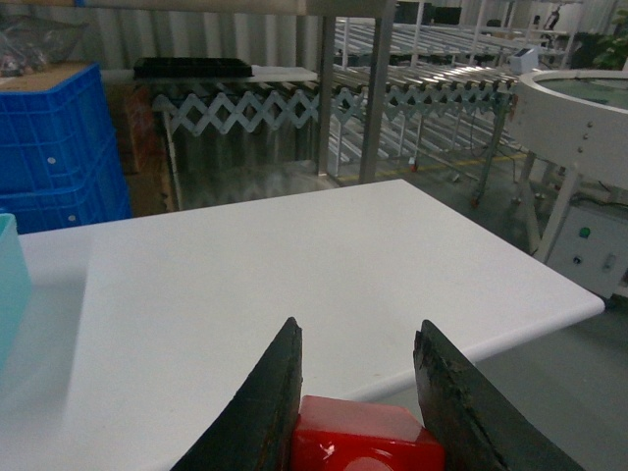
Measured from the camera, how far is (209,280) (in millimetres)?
558

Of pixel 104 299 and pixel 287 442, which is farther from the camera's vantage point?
pixel 104 299

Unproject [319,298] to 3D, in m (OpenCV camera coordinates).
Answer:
(0.000, 0.073, 0.537)

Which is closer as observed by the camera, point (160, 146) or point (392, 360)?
point (392, 360)

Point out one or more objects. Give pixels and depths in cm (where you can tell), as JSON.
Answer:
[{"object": "white flat tabletop", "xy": [294, 264]}, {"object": "expandable roller conveyor", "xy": [421, 83], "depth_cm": 198.4}, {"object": "small glossy red plastic brick", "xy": [365, 444], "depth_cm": 7.4}]

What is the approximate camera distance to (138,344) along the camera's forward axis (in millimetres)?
443

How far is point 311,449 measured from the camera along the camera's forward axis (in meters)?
0.07

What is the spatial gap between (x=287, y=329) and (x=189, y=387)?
0.35 metres

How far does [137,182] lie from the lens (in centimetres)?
113.1

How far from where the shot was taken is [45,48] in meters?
0.84

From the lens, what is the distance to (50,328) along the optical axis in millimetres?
457

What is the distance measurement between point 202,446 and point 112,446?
1.170 feet

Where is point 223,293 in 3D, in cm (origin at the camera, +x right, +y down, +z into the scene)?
(-12.9, 6.6, 53.3)

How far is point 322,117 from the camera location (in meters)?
1.53

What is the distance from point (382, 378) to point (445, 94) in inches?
78.47

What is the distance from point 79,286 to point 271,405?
0.56m

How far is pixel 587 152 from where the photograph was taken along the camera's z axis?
4.581 ft

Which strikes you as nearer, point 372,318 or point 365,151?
point 372,318
